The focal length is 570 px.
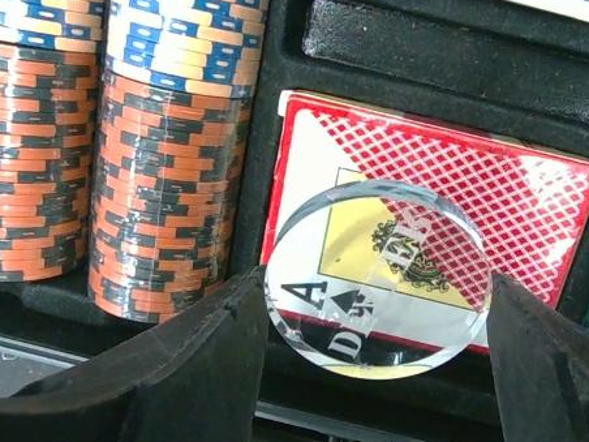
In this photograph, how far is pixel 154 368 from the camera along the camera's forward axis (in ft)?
0.287

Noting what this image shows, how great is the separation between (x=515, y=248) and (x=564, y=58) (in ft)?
0.192

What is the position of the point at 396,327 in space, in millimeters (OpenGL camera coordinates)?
(29, -30, -158)

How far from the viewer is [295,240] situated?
15.8cm

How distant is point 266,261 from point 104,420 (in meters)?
0.110

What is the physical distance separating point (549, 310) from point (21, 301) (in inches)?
6.00

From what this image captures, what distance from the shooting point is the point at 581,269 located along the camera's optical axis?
0.509 feet

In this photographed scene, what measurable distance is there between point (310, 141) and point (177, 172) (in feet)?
0.120

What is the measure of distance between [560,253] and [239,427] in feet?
0.325

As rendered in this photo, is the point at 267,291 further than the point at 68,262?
No

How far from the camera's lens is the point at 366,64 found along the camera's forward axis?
168 mm

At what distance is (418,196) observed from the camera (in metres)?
0.149

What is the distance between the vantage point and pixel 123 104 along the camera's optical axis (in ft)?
0.493

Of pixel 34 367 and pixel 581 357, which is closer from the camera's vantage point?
pixel 581 357

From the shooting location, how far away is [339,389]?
0.168 m

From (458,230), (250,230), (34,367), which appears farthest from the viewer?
(34,367)

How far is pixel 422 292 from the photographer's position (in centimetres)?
15.4

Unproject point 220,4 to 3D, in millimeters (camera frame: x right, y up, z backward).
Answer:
(-17, 53, -141)

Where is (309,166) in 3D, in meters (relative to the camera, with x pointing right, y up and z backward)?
(0.005, 0.016, -0.163)

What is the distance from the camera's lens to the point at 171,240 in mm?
160

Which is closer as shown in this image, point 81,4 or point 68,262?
point 81,4

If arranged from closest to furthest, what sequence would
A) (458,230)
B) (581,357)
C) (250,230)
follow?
(581,357)
(458,230)
(250,230)

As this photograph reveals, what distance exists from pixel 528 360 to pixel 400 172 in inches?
2.75
